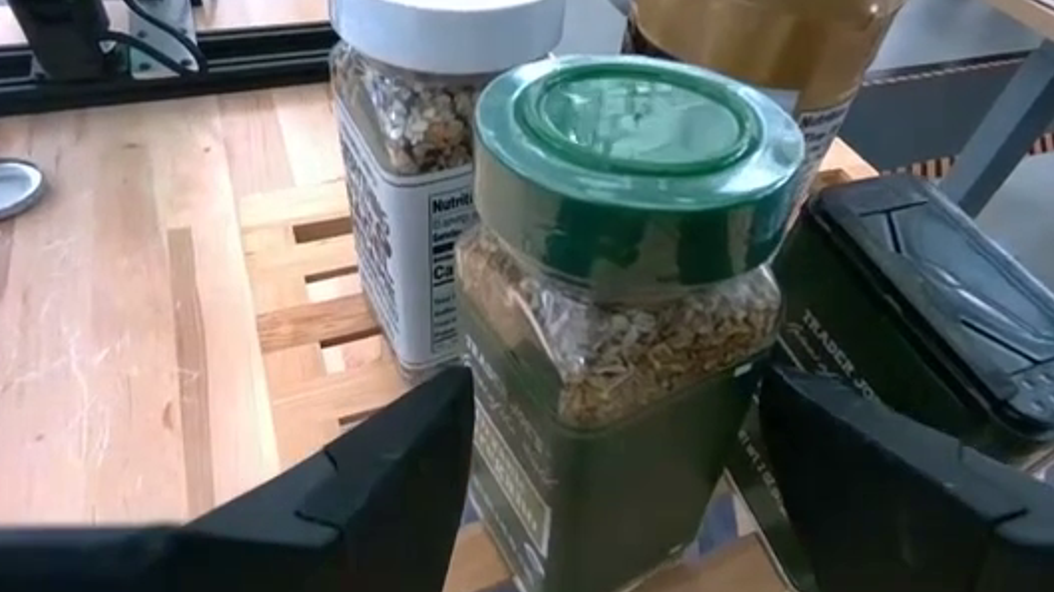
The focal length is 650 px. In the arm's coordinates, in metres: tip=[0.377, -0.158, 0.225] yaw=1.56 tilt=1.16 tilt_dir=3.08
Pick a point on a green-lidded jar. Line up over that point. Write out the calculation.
Green-lidded jar: pixel (618, 335)
Where the gripper would land: (618, 401)
Offset right in the image ≈ -0.005 m
Offset up in the image ≈ -0.008 m, ignoring height (the point only appears above the landing spot because of the viewpoint)
Image right, in the arm's axes = (cos(yaw), sin(yaw)) = (cos(1.56), sin(1.56)) = (0.011, 1.000)
Image up, in the arm's axes = (-sin(yaw), cos(yaw)) = (-1.000, 0.011)
Move = offset right × image right + offset up × image up = -0.005 × (0.011, 1.000) + (-0.008) × (-1.000, 0.011) = (0.008, -0.005) m
New position = tip + move = (0.377, -0.158) + (0.008, -0.005) = (0.385, -0.163) m
Distance to move = √(0.008² + (-0.005)²) = 0.009 m
Lined up before the move (within 0.02 m)? 0.009 < 0.02, so yes
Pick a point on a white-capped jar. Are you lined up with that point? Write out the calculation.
White-capped jar: pixel (429, 136)
Where the gripper would land: (618, 401)
Offset right in the image ≈ -0.037 m
Offset up in the image ≈ 0.042 m
Image right, in the arm's axes = (cos(yaw), sin(yaw)) = (cos(1.56), sin(1.56)) = (0.011, 1.000)
Image up, in the arm's axes = (-sin(yaw), cos(yaw)) = (-1.000, 0.011)
Move = offset right × image right + offset up × image up = -0.037 × (0.011, 1.000) + 0.042 × (-1.000, 0.011) = (-0.042, -0.037) m
New position = tip + move = (0.377, -0.158) + (-0.042, -0.037) = (0.335, -0.195) m
Distance to move = √((-0.042)² + (-0.037)²) = 0.056 m
Lined up (within 0.02 m)? 0.056 ≥ 0.02, so no
